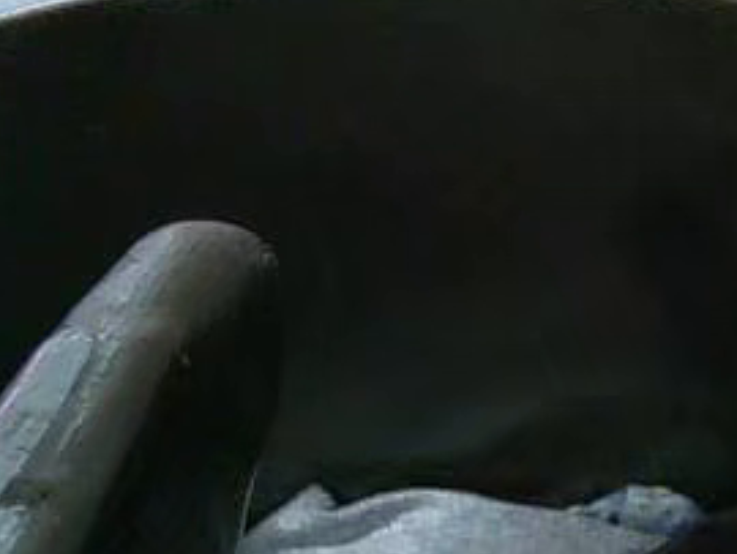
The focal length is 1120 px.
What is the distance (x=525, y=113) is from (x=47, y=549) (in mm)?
180

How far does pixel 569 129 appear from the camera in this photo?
0.755 feet

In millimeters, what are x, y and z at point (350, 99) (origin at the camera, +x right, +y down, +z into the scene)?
(-3, -38, 239)

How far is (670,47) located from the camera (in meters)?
0.205

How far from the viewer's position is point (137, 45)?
232 mm

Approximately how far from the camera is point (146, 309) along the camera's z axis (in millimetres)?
82

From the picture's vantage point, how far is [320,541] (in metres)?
0.322

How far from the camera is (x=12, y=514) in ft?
0.215

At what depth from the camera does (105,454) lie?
0.070 metres

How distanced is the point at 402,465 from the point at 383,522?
0.055 feet

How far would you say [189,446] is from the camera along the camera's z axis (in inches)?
3.14

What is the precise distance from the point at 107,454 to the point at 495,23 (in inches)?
6.55

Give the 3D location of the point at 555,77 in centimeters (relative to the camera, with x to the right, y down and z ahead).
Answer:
(3.8, -4.1, 22.3)

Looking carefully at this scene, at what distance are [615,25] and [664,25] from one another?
0.010 metres

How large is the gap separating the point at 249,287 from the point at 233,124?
15.5cm

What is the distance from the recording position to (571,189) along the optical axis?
0.242 m

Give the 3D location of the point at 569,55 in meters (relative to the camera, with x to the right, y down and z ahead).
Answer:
(0.040, -0.044, 0.218)

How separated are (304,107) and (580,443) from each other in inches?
4.80
